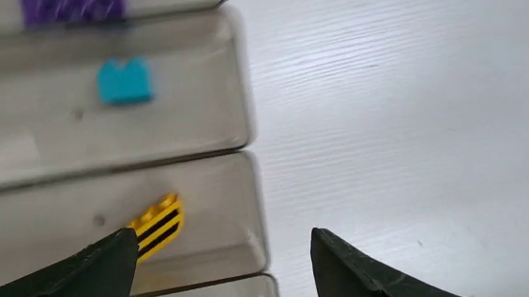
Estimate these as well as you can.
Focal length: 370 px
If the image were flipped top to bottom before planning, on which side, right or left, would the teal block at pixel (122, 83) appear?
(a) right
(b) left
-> b
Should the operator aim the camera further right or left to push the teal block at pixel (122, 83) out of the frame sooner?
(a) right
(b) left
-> a
